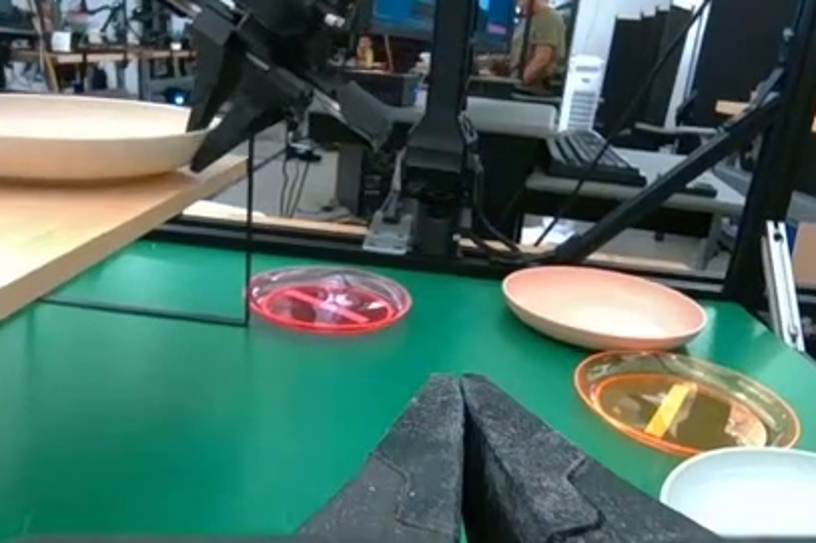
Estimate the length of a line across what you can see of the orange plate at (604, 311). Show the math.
Physical size ≈ 19.1 cm
Edges: (506, 294), (701, 326)
Size in the image = √((701 - 506)² + (326 - 294)²) = 198 px
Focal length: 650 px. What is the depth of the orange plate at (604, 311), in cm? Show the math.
Distance = focal length × physical size / size in the image = 650 × 19.1 / 198 = 62.7 cm
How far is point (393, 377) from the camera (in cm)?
50.7
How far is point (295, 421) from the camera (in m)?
0.436
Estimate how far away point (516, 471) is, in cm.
7.2
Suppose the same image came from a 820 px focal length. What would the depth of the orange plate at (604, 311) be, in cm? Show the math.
Distance = focal length × physical size / size in the image = 820 × 19.1 / 198 = 79.1 cm
